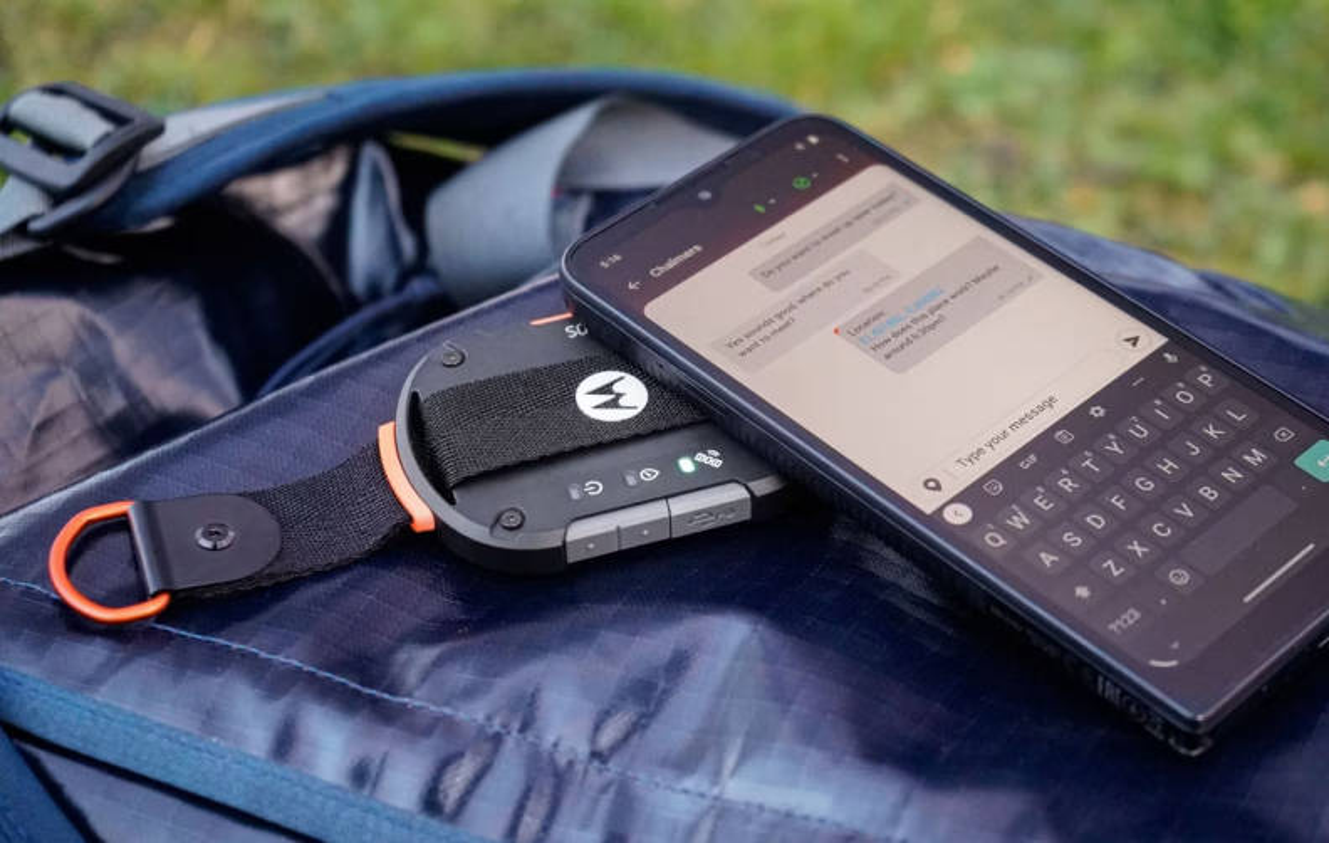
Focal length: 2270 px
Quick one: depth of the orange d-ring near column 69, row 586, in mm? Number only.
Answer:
431
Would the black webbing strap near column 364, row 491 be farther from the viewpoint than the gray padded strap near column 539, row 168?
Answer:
no
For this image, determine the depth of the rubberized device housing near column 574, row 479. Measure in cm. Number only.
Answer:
44.7
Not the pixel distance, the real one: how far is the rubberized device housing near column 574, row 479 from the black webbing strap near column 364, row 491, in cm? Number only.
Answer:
4.2
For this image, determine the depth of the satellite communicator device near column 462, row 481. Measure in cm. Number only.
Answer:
44.4
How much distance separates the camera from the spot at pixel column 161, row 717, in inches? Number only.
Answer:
16.7
